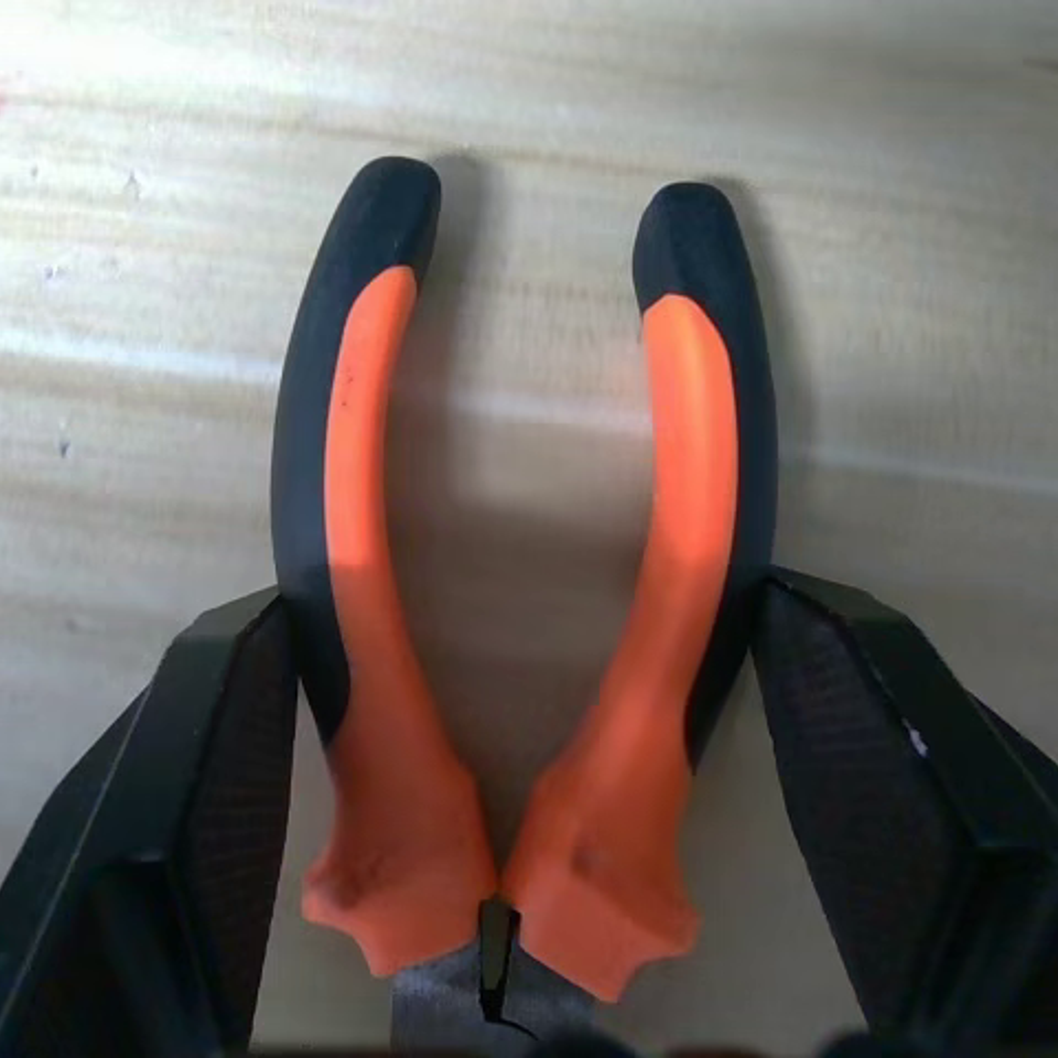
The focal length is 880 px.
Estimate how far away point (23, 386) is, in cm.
11.1
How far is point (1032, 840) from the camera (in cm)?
6.2
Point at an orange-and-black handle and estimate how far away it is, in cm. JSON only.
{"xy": [402, 880], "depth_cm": 8.9}
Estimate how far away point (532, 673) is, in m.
0.106
